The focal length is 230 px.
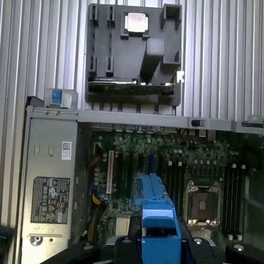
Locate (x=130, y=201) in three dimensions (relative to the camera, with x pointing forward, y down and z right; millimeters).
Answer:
(462, 143, -3)

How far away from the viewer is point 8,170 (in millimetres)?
476

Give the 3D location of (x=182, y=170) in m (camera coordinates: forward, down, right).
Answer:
(0.472, 0.081, 0.106)

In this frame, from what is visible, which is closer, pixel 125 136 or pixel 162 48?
pixel 162 48

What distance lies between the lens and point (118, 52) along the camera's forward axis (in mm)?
491

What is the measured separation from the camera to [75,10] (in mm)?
503

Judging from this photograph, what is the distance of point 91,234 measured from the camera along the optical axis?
38.4cm

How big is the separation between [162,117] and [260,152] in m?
0.240

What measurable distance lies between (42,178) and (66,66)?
0.271 metres

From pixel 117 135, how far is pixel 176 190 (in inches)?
6.67

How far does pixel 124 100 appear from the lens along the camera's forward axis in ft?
1.620

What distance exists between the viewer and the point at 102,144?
46.7 centimetres

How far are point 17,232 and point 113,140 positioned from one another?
0.232m

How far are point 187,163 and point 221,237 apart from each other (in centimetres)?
17.3

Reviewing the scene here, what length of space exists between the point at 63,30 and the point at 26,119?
10.78 inches

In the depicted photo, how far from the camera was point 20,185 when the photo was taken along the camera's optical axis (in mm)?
313

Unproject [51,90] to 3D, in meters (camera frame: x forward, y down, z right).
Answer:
(0.348, -0.063, -0.122)

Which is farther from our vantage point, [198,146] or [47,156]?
[198,146]

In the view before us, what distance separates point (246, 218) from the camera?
46.9cm

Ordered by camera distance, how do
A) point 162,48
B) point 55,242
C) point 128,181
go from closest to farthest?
point 55,242, point 162,48, point 128,181

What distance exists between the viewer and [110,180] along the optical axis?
45.4cm

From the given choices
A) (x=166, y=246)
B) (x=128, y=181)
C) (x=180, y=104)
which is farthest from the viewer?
(x=180, y=104)

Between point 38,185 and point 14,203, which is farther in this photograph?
point 14,203
